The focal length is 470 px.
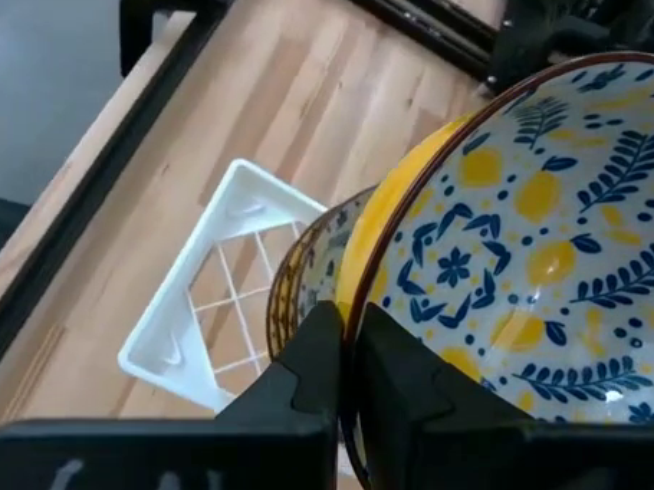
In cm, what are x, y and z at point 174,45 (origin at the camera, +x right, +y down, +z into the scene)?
(-14.9, -19.5, 44.8)

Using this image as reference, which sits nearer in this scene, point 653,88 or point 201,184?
point 653,88

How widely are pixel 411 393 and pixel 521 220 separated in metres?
0.100

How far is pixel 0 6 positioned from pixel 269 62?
3.836 feet

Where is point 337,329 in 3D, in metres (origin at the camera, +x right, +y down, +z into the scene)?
(0.002, 0.016, 0.089)

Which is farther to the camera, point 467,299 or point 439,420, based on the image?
point 467,299

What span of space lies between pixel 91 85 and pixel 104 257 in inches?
41.09

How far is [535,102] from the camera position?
0.395 ft

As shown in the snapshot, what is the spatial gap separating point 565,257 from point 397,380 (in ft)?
0.365

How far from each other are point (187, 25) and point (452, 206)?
1.384 ft

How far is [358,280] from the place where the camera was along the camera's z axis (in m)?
0.095

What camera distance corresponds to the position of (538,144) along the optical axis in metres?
0.134

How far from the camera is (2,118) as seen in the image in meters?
1.126

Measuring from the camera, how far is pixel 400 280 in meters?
0.135

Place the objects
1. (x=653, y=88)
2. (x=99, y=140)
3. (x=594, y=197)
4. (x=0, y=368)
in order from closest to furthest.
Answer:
(x=653, y=88)
(x=594, y=197)
(x=0, y=368)
(x=99, y=140)

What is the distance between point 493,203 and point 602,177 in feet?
0.113

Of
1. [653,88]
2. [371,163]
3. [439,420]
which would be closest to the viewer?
[439,420]

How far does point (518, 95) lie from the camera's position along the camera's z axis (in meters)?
0.103

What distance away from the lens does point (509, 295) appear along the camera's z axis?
158 mm

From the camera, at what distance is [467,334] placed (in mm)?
154

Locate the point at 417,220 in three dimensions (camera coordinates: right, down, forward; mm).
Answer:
(25, -7, 131)

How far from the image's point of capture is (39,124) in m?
1.149

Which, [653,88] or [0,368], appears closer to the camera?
[653,88]
